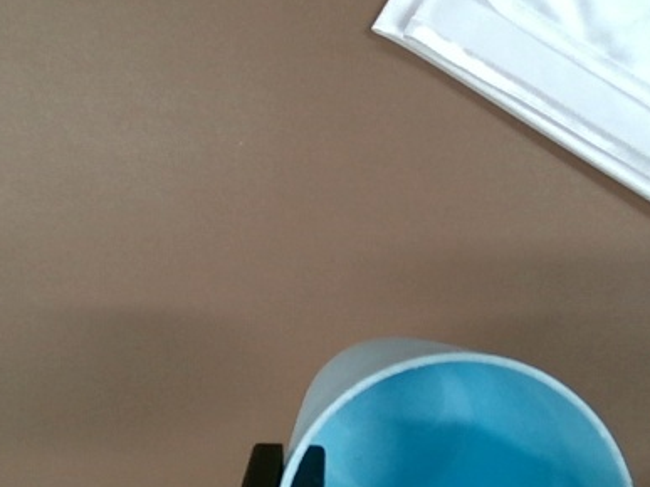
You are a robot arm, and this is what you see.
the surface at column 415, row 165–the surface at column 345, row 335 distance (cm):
9.8
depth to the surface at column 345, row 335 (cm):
35.2
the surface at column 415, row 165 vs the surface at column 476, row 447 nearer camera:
surface at column 476, row 447
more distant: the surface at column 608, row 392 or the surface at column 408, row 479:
surface at column 608, row 392
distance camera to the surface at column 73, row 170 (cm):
34.3
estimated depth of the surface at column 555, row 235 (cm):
35.0
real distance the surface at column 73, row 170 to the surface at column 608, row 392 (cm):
31.5
